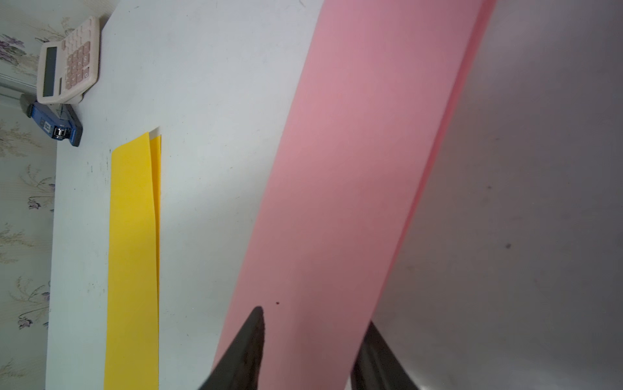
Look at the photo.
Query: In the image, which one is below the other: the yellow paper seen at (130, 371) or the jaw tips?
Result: the yellow paper seen at (130, 371)
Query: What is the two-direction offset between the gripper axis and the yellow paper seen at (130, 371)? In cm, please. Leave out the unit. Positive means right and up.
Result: -19, -18
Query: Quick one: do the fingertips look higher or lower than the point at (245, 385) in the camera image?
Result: higher
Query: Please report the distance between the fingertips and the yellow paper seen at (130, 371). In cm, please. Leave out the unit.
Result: 27
